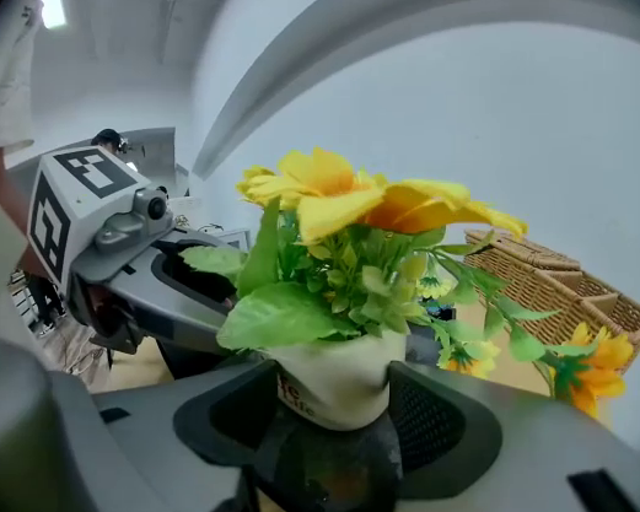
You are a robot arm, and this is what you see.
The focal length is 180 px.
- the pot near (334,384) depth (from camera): 8.0 centimeters.
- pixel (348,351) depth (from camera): 7.7 centimeters.
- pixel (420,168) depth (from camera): 37.8 centimeters.
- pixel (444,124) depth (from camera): 30.7 centimeters.
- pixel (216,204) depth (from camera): 187.6 centimeters.
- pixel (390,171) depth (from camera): 43.9 centimeters.
